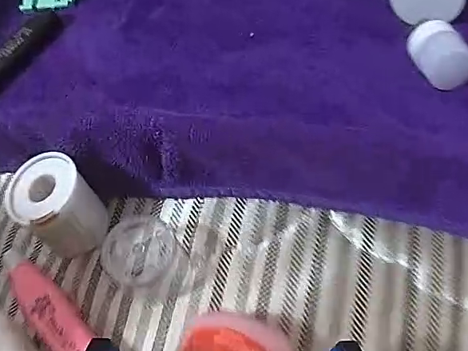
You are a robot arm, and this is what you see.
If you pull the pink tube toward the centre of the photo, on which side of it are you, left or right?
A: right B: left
A: right
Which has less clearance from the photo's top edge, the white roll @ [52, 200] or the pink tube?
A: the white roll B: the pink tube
A: the white roll
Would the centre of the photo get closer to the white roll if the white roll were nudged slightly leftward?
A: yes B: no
B: no
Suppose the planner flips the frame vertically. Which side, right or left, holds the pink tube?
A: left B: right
A: left
